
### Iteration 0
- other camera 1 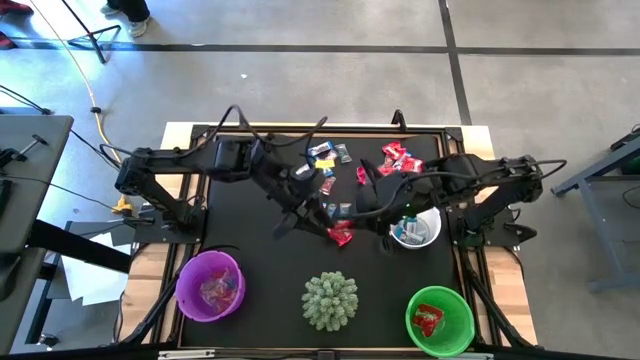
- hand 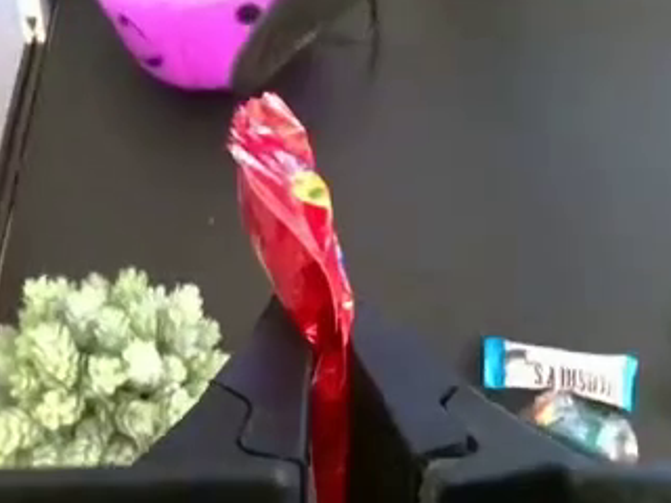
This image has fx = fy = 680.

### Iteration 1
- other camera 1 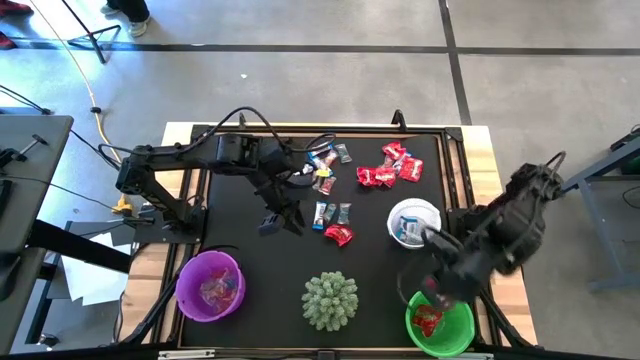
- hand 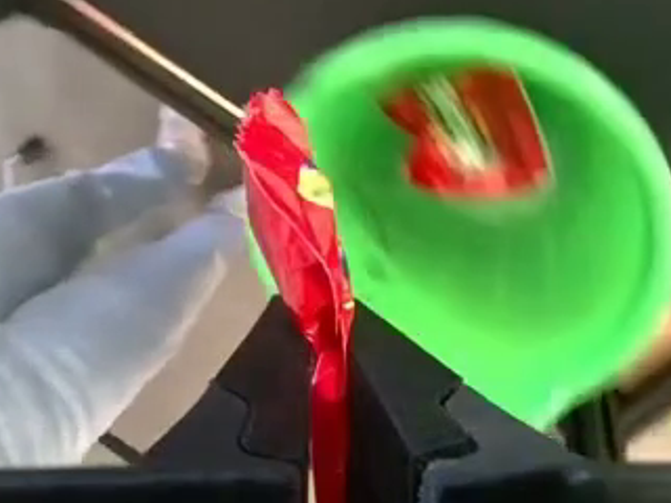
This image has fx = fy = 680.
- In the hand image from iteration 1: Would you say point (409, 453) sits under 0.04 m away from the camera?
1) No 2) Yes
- 1
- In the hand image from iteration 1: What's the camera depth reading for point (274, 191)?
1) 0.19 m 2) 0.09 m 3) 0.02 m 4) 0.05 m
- 2
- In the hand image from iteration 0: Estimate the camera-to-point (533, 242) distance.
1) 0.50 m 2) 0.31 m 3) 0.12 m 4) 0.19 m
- 1
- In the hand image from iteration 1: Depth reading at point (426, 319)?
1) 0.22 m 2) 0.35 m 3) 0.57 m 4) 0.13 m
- 2
